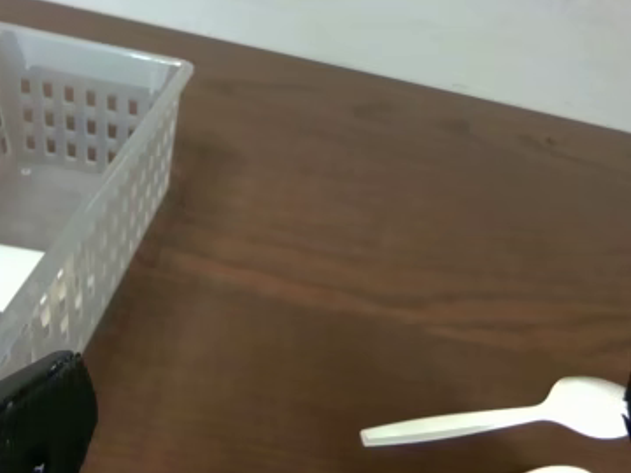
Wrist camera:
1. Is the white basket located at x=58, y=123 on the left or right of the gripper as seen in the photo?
The white basket located at x=58, y=123 is positioned to the gripper's left.
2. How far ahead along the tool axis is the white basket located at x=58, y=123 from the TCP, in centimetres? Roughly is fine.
The axial distance from the jaws to the white basket located at x=58, y=123 is 27 cm.
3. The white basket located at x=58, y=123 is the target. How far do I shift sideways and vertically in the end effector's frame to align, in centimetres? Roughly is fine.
The sideways and vertical offset from the gripper's axis to the white basket located at x=58, y=123 is 19 cm left and 4 cm down.
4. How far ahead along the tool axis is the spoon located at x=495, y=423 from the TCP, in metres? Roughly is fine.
Looking down the gripper's axis, the fingertips are behind the spoon located at x=495, y=423 by 0.14 m.
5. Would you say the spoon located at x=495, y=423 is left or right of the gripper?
Measured against the claw, the spoon located at x=495, y=423 lies right.
